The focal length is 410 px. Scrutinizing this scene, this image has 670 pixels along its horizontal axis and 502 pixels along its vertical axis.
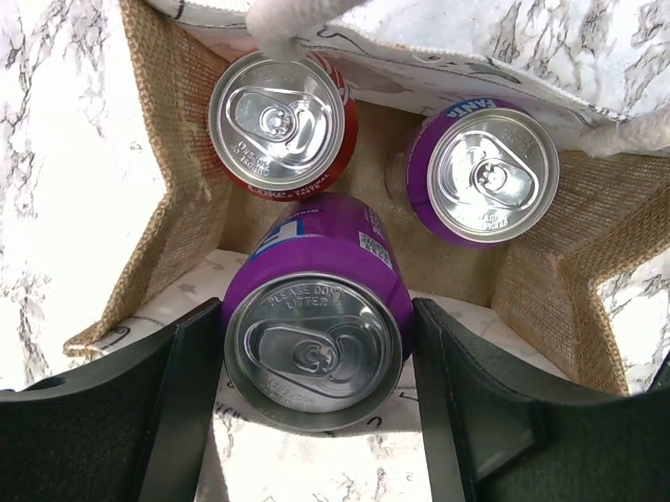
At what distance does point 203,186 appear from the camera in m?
0.16

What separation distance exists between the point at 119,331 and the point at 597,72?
31.1 centimetres

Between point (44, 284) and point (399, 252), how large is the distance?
0.26 m

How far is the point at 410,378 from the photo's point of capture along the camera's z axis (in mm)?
176

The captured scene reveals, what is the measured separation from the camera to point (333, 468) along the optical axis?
13.10 inches

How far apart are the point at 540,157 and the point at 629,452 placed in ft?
0.49

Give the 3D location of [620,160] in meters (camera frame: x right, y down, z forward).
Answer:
(0.126, -0.043, 0.182)

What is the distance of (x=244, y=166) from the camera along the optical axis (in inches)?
6.50

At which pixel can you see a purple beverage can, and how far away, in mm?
(313,335), 119 mm

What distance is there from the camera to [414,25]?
258 mm

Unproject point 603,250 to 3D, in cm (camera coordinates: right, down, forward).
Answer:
(9.7, -0.2, 14.9)

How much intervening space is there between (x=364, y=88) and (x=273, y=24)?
0.481 feet

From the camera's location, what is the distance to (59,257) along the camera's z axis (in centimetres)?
29.3

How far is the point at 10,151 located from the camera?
0.906 ft

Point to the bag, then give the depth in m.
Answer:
(183, 209), 0.150 m

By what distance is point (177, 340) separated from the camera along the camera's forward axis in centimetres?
10.4

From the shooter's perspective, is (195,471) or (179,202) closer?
(195,471)

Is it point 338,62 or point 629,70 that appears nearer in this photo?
point 338,62

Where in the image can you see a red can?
(277,120)

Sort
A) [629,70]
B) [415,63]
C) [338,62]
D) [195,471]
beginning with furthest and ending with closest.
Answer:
[629,70] → [338,62] → [415,63] → [195,471]
